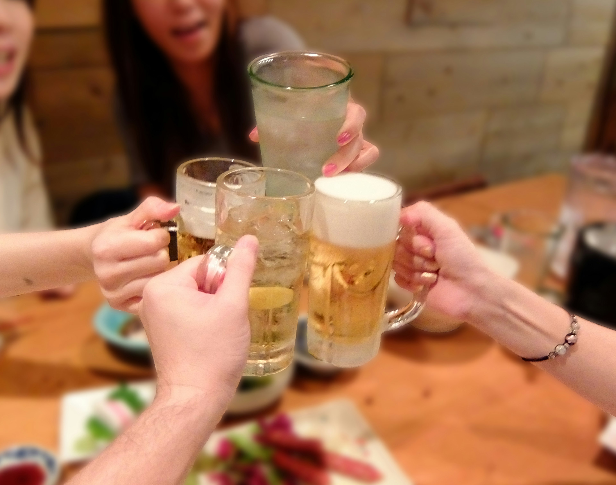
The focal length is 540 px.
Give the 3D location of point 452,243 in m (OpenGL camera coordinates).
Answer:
(0.18, 0.00, -0.68)

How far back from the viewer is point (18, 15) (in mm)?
1566

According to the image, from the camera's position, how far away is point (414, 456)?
1058 mm

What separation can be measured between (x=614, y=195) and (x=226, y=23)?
1.28 meters

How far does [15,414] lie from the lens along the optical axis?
1.09 meters

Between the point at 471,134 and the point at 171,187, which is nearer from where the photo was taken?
the point at 171,187

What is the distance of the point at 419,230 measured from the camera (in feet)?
2.31

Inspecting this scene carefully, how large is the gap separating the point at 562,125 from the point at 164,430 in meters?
3.74

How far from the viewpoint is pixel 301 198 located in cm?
55

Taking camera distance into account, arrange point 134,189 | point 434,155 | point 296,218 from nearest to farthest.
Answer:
point 296,218 < point 134,189 < point 434,155

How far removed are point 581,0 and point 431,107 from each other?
1.20 m

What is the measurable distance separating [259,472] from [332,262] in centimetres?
58

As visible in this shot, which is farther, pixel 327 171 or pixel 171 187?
pixel 171 187

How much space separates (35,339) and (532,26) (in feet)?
10.0

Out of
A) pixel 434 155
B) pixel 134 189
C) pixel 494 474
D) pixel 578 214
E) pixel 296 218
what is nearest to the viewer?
pixel 296 218

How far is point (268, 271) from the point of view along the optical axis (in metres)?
0.58

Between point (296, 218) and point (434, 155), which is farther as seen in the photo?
point (434, 155)

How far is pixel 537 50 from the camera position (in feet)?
10.6

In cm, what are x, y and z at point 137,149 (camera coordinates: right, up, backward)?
(-61, 33, -195)

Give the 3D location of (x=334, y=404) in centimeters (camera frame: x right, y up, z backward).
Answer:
(6, -34, -116)

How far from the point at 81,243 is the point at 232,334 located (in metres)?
0.31

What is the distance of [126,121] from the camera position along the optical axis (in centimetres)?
191

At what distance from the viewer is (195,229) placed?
0.61 m
